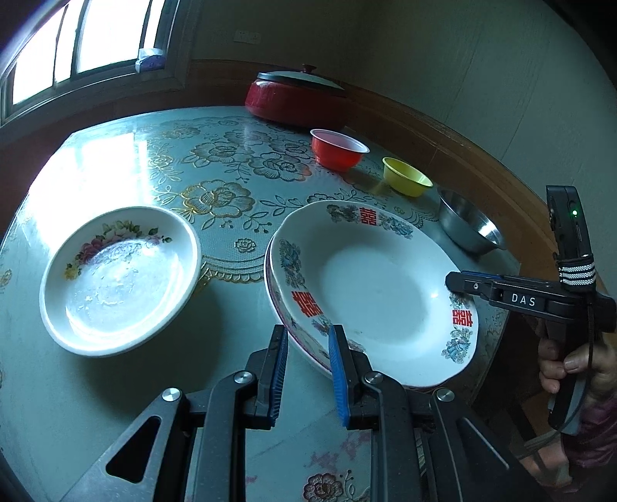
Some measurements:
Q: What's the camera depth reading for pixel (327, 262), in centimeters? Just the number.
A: 21.3
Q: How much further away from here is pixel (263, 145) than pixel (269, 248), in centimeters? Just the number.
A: 25.2
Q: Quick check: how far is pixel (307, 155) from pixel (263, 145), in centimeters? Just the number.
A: 9.0
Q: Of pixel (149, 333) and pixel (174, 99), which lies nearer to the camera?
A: pixel (149, 333)
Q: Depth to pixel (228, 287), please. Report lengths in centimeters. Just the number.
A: 18.6
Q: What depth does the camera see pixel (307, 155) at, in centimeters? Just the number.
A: 42.9
